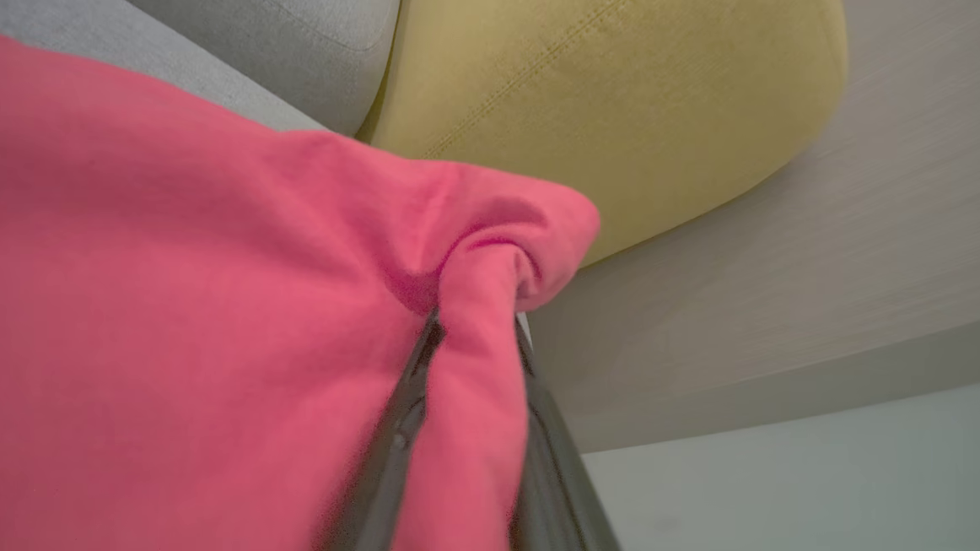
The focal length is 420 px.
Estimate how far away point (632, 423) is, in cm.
47.5
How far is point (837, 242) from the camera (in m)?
0.387
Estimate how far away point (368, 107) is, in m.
0.465
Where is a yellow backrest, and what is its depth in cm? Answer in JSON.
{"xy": [600, 69], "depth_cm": 32.5}
